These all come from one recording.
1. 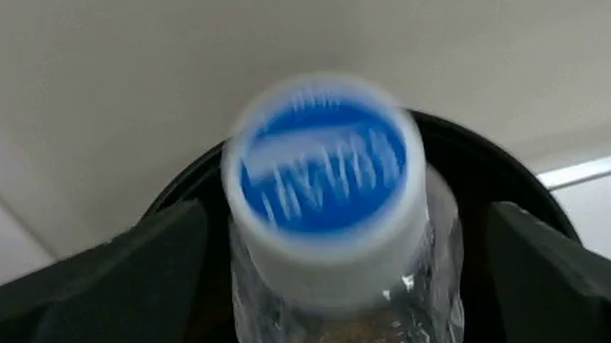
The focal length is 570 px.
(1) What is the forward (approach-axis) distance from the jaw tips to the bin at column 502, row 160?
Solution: 11.0 centimetres
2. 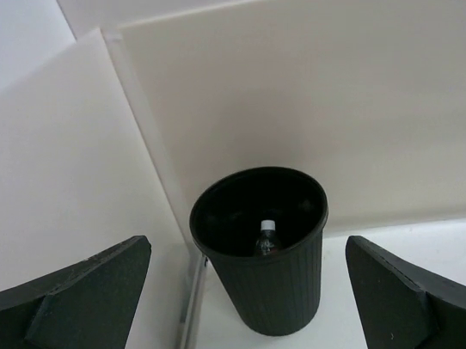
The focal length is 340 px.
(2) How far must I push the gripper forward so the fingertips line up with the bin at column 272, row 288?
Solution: 16.0 centimetres
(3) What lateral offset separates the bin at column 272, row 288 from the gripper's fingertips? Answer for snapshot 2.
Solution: Right: 1.8 centimetres
